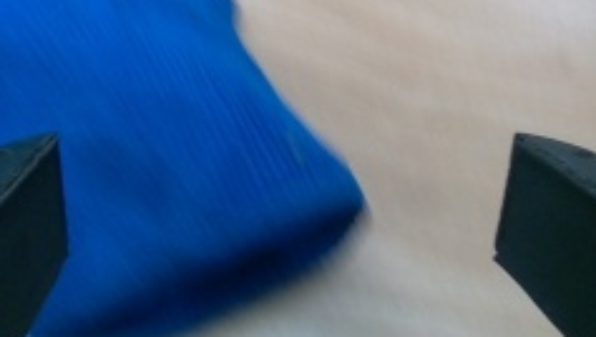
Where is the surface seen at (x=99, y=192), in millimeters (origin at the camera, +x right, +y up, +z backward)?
(-52, -6, -140)

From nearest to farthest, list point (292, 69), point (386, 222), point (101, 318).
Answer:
1. point (101, 318)
2. point (386, 222)
3. point (292, 69)

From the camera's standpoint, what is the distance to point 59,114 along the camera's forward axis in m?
0.14

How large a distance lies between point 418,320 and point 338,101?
0.07m

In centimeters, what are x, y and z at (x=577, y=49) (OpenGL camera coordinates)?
(9.3, 4.1, -19.2)

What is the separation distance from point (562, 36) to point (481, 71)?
0.117ft

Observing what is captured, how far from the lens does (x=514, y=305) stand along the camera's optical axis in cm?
14.6

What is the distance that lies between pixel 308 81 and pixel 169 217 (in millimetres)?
63

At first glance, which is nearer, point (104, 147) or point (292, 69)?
point (104, 147)

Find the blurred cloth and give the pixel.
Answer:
(18, 51)

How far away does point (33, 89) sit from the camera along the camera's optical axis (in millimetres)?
146

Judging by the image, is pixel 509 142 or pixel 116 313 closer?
pixel 116 313

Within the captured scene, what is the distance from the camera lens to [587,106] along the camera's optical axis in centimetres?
18.0

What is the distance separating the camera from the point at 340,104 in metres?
0.17

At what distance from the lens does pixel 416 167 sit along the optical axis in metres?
0.16

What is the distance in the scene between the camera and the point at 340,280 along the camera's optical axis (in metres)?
0.14

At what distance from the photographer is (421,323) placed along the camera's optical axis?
141 millimetres
